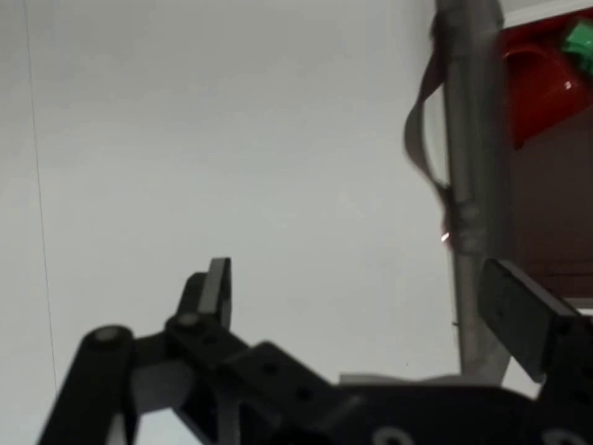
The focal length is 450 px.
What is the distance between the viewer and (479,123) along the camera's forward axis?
0.345m

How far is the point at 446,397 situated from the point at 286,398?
0.034 m

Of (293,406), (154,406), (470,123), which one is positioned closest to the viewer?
(293,406)

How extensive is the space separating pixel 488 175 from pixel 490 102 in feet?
0.182

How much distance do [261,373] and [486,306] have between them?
0.339 ft

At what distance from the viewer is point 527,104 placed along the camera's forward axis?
0.452 meters

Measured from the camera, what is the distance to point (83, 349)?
0.100 m

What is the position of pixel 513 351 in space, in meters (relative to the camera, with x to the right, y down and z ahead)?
(0.067, 0.040, 0.145)

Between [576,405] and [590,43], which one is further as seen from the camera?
[590,43]

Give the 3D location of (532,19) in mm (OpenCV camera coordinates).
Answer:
(171, -148, 341)

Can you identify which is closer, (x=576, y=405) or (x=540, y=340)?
(x=576, y=405)

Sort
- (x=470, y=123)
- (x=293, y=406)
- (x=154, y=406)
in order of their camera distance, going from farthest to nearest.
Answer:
(x=470, y=123) > (x=154, y=406) > (x=293, y=406)

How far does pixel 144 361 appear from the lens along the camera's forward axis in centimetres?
10.6

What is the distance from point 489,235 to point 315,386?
29.3 centimetres

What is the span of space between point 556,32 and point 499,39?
4.33 inches

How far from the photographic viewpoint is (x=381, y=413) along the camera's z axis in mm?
81

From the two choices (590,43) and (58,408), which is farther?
(590,43)

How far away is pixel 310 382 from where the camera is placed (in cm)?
8.8

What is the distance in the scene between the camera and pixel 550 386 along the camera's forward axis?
0.090 meters

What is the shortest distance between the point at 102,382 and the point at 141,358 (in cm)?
1.6

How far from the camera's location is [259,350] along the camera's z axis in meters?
0.097

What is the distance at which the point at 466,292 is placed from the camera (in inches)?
13.63

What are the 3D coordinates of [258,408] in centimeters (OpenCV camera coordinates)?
(-0.7, 3.6, 8.6)
